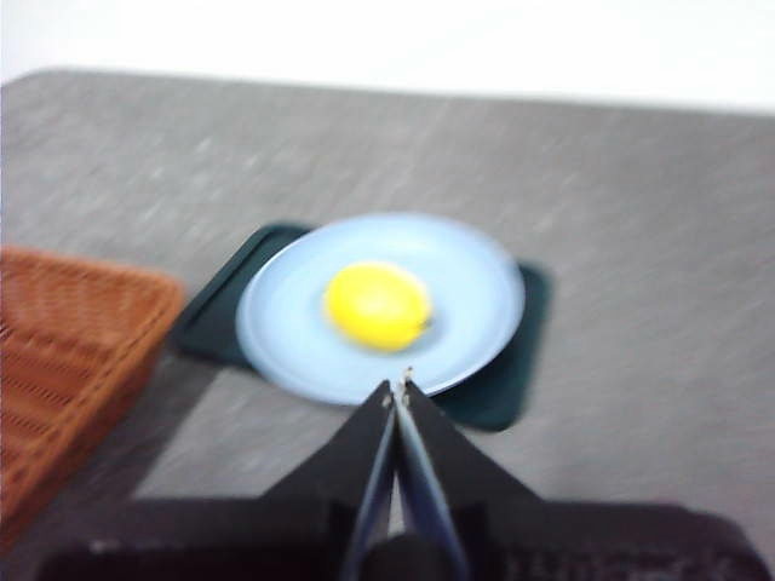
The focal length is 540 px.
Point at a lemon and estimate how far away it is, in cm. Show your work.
Pixel: (377, 306)
Endpoints: (333, 277), (421, 333)
Size in pixels = sqrt((421 - 333)**2 + (333 - 277)**2) = 104 px
Actual size ~ 7.0 cm
Distance from the camera = focal length * actual size / size in pixels = 540 * 7.0 / 104 = 36.3 cm
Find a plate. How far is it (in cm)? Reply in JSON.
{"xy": [478, 272], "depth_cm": 42.2}
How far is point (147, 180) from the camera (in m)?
0.612
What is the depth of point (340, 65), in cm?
76.3
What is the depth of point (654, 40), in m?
0.632
